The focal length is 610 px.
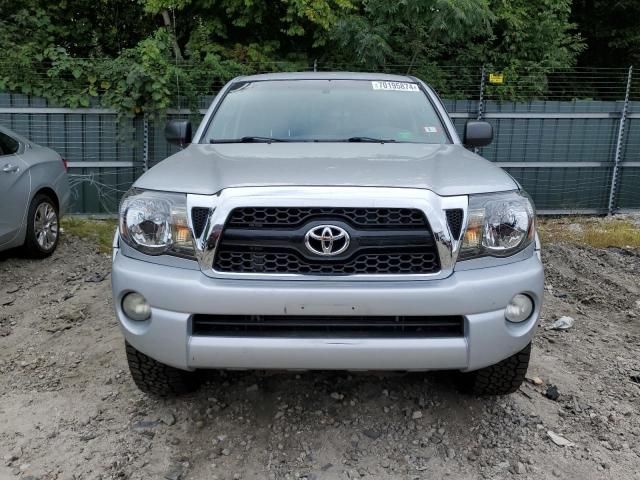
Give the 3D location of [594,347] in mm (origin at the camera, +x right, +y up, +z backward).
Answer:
(1854, -726, -4133)

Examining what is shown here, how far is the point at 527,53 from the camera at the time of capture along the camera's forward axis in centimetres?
1190

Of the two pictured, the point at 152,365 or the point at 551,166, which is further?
the point at 551,166

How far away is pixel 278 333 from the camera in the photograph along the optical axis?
254cm

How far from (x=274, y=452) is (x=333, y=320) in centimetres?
76

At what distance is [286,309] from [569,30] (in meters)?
14.3

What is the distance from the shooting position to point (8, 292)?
17.1ft

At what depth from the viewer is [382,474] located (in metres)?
2.69

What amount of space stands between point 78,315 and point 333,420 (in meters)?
2.44

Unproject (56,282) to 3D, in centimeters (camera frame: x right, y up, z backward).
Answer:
(-235, -38, -546)

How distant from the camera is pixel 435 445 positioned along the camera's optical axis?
289 centimetres

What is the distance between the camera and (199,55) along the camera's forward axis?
10.1 meters

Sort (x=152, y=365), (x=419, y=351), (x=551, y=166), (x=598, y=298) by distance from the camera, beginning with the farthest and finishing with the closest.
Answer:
1. (x=551, y=166)
2. (x=598, y=298)
3. (x=152, y=365)
4. (x=419, y=351)

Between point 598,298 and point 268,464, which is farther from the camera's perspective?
point 598,298

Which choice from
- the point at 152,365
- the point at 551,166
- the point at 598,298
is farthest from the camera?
the point at 551,166

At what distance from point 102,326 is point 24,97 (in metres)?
6.07

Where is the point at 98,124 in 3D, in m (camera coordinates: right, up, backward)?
(-3.31, 1.73, -9.16)

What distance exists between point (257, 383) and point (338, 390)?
454 millimetres

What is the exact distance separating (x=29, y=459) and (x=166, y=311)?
3.41ft

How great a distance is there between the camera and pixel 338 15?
10.4 meters

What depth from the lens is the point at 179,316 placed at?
2.52m

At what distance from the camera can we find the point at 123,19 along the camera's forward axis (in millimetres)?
12305
